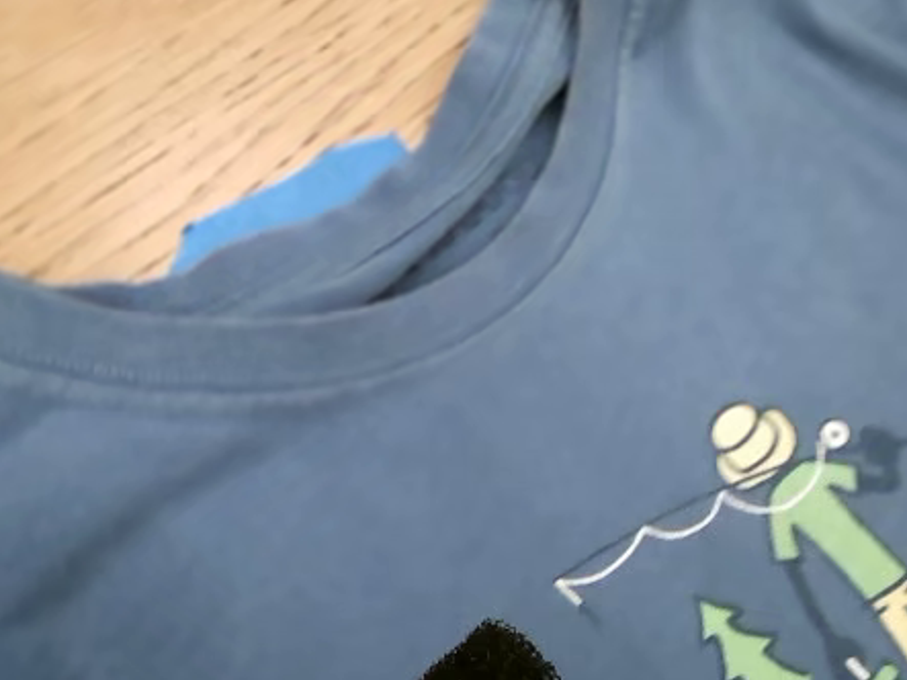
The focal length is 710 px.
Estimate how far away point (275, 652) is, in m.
0.15
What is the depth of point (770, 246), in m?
0.19
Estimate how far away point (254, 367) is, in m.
0.16
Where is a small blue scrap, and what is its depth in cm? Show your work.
Position in the image: (287, 203)
Opposite edges: (174, 256), (402, 142)
Size in the image = √((402 − 174)² + (256 − 142)²) = 255 px
Physical size ≈ 6.4 cm
Distance = focal length × physical size / size in the image = 710 × 6.4 / 255 = 17.8 cm
